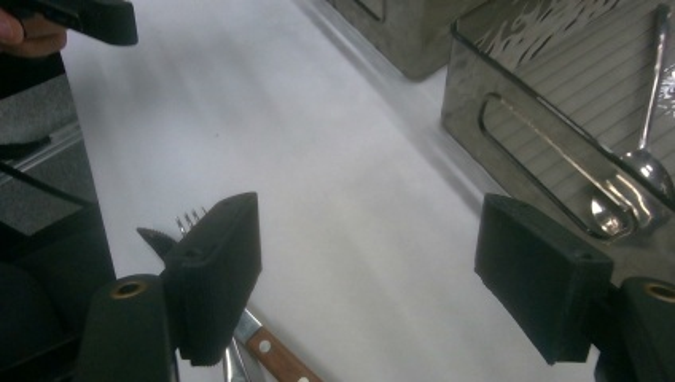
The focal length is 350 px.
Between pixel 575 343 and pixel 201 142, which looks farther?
pixel 201 142

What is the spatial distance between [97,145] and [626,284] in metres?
0.328

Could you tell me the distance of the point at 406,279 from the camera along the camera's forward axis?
0.639 feet

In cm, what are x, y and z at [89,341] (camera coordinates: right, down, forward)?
(-3.9, 2.3, 5.4)

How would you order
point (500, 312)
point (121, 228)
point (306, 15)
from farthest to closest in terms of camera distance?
point (306, 15) → point (121, 228) → point (500, 312)

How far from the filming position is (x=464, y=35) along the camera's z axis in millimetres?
163

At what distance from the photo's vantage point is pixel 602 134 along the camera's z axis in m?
0.211

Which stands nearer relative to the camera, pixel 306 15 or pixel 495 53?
pixel 495 53

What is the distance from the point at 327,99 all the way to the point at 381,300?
0.488 ft

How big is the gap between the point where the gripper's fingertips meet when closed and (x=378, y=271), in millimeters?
96

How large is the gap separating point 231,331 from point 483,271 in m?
0.070

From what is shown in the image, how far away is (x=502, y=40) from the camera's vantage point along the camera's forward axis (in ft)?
0.664

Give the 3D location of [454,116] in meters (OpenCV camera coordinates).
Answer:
(0.072, -0.046, 0.210)

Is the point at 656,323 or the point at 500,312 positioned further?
the point at 500,312

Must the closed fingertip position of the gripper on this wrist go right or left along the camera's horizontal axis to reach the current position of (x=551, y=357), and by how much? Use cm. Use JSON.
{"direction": "right", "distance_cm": 3.7}

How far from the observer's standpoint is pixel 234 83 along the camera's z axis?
0.917ft

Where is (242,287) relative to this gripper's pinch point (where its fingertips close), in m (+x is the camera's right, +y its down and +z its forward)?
(-0.032, 0.015, -0.027)

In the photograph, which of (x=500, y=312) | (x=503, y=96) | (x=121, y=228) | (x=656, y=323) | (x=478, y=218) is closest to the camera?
(x=656, y=323)

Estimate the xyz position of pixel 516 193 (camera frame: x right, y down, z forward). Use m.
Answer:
(0.102, 0.001, 0.194)

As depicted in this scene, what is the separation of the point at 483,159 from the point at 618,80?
0.368ft

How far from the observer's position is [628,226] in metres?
0.138

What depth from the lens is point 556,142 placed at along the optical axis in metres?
0.146

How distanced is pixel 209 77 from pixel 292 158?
11.4 cm

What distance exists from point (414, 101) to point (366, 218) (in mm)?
95

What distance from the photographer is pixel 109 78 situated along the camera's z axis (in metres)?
0.306

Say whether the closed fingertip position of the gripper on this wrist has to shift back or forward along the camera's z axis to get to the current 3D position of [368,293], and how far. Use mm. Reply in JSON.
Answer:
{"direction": "forward", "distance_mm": 82}

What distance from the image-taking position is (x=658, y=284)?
0.065 meters
